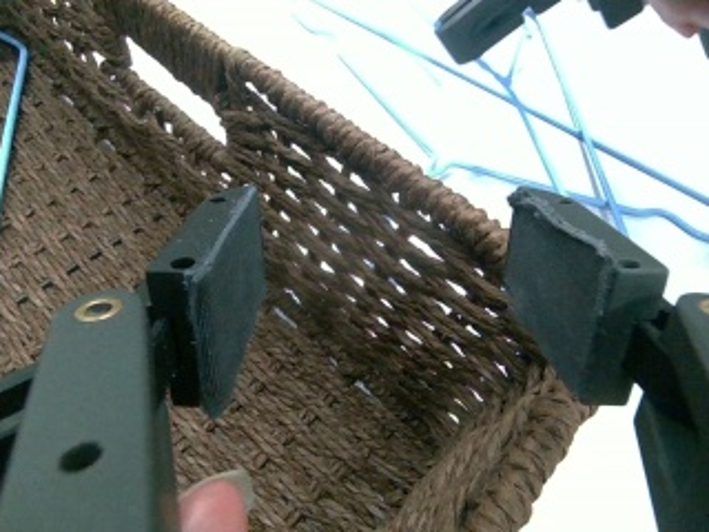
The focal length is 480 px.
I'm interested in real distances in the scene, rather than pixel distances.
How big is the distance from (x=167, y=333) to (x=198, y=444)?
5.28 inches

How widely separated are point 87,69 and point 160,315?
225 millimetres

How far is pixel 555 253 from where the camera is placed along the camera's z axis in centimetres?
9.3

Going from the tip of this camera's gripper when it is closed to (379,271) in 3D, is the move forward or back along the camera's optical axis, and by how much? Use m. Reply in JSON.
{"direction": "forward", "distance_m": 0.058}

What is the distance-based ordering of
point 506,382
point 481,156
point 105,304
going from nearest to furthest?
1. point 105,304
2. point 506,382
3. point 481,156

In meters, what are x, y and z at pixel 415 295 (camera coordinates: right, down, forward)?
(0.020, 0.010, 0.158)

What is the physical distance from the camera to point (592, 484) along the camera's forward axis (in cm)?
20.9

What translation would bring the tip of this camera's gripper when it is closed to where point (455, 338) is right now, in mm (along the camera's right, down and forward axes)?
(28, 28, 46)

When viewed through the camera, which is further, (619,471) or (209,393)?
(619,471)

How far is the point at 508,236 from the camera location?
0.394ft

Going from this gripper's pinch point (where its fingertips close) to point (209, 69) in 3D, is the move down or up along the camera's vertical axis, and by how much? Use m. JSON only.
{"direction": "up", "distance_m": 0.067}

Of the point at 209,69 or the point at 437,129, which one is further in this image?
the point at 437,129

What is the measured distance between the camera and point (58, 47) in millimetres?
261

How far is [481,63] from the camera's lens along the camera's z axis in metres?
0.391

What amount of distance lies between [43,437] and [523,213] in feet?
0.305

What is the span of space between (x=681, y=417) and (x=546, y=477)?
1.15 inches

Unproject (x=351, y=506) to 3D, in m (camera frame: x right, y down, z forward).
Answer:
(-0.001, 0.094, 0.187)

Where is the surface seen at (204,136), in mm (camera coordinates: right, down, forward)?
(-65, -57, 210)

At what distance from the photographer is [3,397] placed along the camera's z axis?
0.068 metres

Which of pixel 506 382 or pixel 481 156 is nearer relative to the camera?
pixel 506 382

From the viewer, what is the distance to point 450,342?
15.7cm

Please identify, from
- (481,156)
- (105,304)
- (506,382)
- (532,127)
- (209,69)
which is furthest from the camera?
(532,127)

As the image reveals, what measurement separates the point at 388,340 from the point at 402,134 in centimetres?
18.6

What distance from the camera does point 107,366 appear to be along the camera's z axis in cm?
6.3

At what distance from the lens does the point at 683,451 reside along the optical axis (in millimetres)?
67

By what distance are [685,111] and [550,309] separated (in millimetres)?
397

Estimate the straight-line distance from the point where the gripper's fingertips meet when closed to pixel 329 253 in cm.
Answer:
7.3
